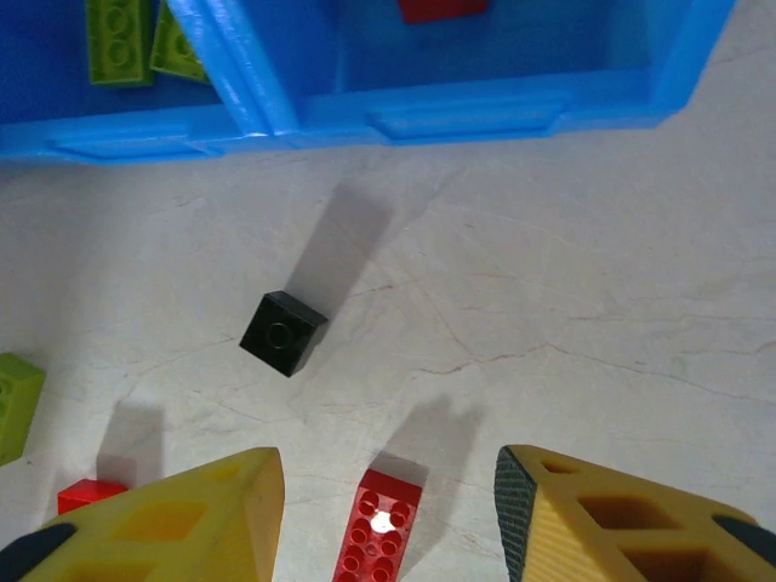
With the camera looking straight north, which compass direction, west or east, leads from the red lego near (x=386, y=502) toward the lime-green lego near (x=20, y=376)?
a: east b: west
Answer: b
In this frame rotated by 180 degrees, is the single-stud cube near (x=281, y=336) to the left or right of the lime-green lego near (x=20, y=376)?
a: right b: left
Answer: b
